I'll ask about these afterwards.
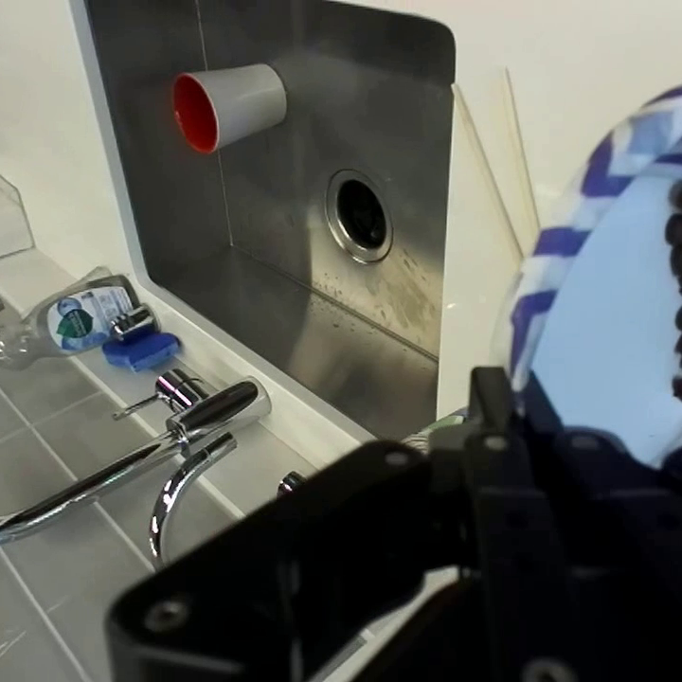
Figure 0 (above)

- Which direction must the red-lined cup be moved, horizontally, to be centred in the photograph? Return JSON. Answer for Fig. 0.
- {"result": "right"}
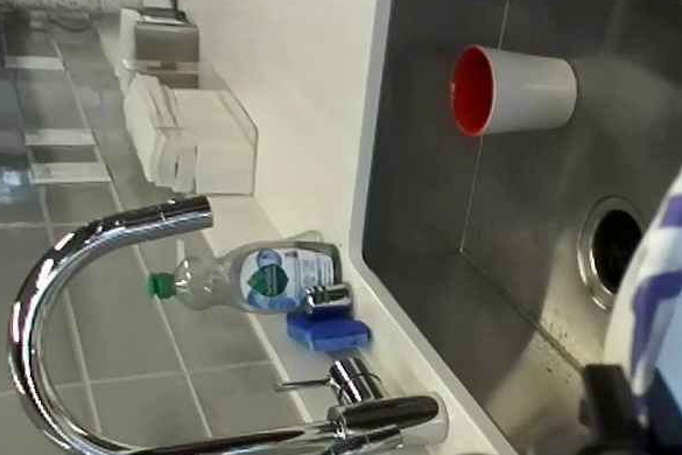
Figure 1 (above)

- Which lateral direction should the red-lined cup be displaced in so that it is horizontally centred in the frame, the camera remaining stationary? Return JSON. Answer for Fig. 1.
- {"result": "left"}
